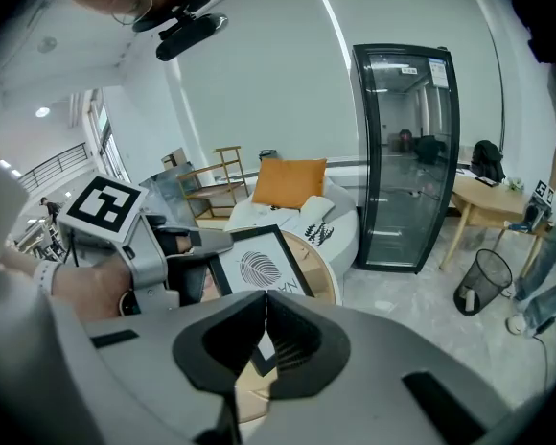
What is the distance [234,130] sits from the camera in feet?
4.21

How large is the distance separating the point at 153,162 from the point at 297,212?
7.333 feet

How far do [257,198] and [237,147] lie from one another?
0.52 meters

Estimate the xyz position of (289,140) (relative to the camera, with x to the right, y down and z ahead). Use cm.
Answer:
(10.4, -73.7, 119.7)

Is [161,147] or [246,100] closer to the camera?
[246,100]

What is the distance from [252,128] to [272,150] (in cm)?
32.1

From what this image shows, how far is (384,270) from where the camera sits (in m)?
0.68

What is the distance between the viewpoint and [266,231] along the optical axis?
248 millimetres

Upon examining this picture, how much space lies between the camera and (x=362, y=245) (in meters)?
0.66

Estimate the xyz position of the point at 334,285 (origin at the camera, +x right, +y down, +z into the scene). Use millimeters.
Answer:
(121, 134, 287)

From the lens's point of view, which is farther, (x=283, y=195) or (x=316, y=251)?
(x=283, y=195)

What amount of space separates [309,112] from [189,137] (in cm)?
132.2

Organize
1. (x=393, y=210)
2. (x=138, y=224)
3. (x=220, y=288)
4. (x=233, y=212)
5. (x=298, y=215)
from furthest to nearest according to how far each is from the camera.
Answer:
1. (x=233, y=212)
2. (x=298, y=215)
3. (x=393, y=210)
4. (x=220, y=288)
5. (x=138, y=224)

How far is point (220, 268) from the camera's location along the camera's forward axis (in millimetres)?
177

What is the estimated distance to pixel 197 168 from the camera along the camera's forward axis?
1518 mm

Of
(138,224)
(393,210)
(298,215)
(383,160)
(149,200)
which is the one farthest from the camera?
(149,200)

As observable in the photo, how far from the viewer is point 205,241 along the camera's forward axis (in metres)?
0.15

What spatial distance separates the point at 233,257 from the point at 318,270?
0.771ft

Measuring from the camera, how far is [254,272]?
205 mm

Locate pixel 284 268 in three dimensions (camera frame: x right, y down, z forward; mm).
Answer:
(11, 76, 236)

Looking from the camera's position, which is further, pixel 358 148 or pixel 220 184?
pixel 220 184

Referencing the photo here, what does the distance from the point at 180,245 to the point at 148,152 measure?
2560 mm

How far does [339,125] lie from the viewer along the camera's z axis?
1.00 m
